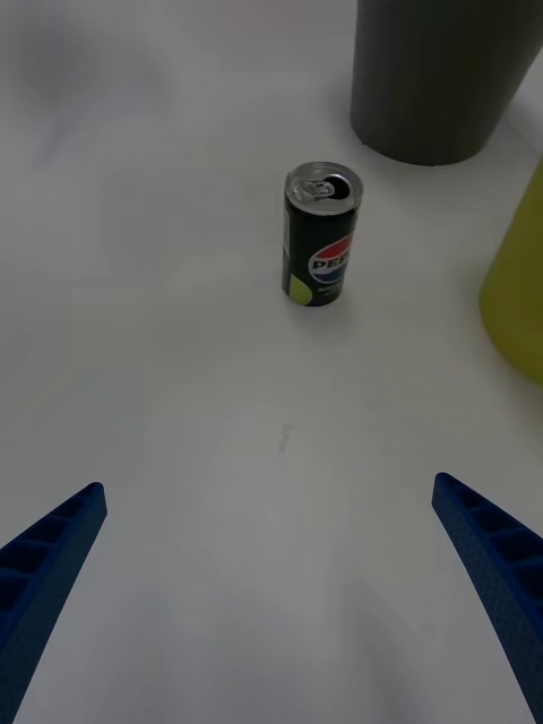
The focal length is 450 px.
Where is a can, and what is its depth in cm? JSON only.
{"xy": [321, 209], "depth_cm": 28.4}
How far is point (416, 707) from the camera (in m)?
0.24
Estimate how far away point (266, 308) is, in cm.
36.5
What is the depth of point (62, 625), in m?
0.25
